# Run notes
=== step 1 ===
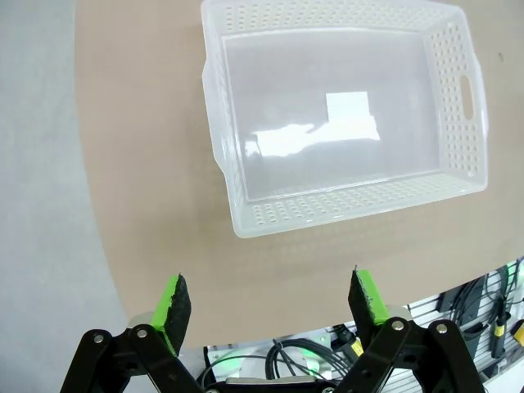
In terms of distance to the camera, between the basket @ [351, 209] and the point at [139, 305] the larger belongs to the point at [139, 305].
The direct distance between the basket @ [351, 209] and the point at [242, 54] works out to 19.8 centimetres.
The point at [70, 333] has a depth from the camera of 116.1 centimetres.
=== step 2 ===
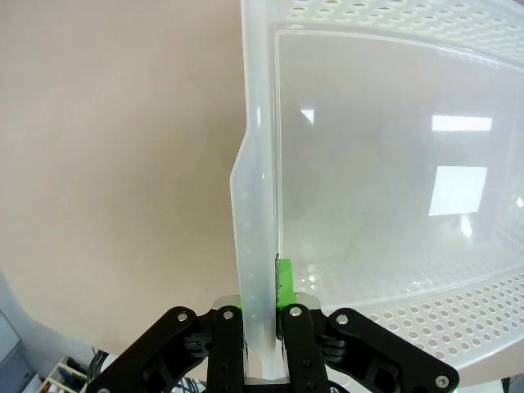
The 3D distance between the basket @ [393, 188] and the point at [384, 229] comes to 3.5 centimetres.
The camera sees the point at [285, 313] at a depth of 10.6 centimetres.
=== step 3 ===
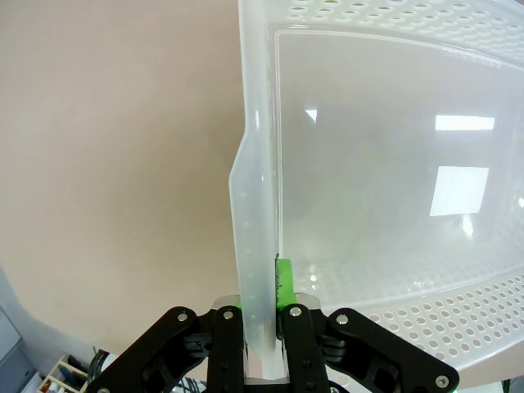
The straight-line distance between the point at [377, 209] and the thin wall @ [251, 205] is 15.9 centimetres.
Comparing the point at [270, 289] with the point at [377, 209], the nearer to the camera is the point at [270, 289].
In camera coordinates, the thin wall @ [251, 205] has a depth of 9.7 centimetres.
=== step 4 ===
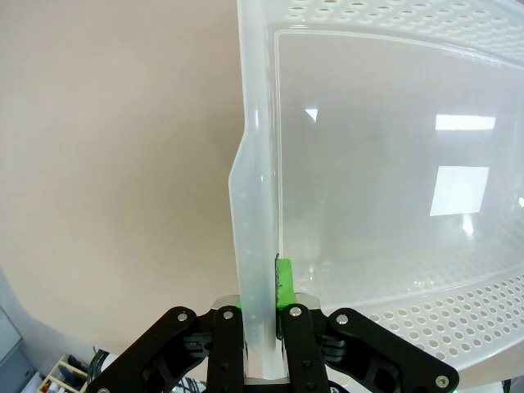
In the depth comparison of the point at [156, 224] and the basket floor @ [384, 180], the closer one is the basket floor @ [384, 180].
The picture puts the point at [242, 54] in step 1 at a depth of 29.4 centimetres.
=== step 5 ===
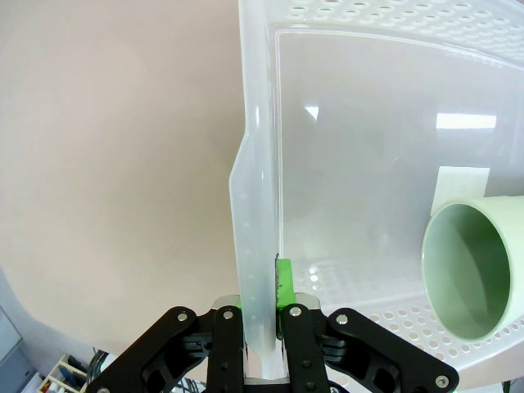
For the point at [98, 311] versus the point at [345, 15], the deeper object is the point at [98, 311].
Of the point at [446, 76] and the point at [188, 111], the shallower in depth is the point at [446, 76].
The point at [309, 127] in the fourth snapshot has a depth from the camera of 20.6 centimetres.
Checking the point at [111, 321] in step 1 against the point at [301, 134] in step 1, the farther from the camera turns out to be the point at [111, 321] in step 1.
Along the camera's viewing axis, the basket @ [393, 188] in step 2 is 21.1 centimetres out.
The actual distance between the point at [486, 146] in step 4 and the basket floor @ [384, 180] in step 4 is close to 10.1 centimetres.
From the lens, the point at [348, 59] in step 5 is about 17.0 centimetres away.
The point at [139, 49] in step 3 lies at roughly 20.2 centimetres from the camera.
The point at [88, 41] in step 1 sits 27.3 centimetres from the camera.
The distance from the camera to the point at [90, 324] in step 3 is 38.2 centimetres.
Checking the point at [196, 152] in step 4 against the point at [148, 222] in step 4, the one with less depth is the point at [196, 152] in step 4.
